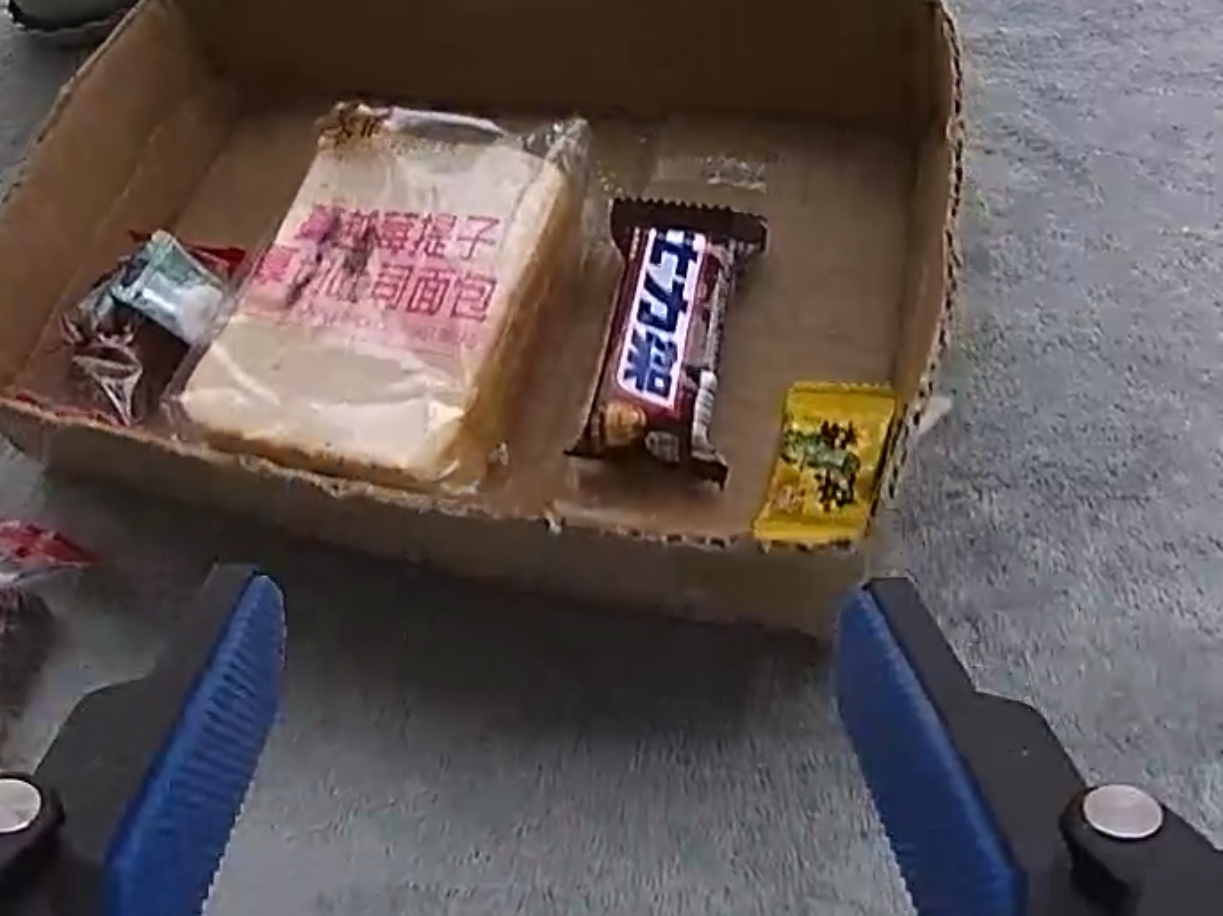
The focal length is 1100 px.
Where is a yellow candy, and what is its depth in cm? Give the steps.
Position in the image: (831, 462)
Edge pixels: (776, 453), (882, 479)
Span in the image = sqrt((882 - 776)^2 + (479 - 453)^2) = 109 px
Physical span: about 2.6 cm
Distance = focal length * physical span / span in the image = 1100 * 2.6 / 109 = 26.2 cm
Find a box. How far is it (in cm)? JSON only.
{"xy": [475, 533], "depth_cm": 22.1}
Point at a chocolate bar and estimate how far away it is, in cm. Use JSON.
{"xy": [671, 337], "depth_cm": 26.5}
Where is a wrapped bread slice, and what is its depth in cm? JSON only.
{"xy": [394, 310], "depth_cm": 27.3}
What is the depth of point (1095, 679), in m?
0.220
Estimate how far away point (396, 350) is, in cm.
26.7
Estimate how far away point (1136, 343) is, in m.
0.266
